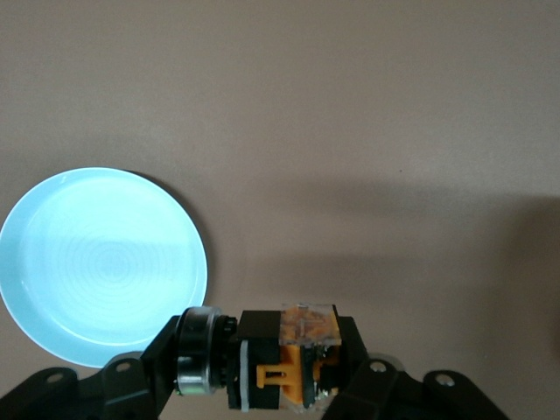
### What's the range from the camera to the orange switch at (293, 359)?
12.6 cm

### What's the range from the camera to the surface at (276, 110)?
30.7 cm

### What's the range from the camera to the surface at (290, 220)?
32.1 cm

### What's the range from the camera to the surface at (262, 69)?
30.1 cm

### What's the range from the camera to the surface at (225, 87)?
30.2 cm

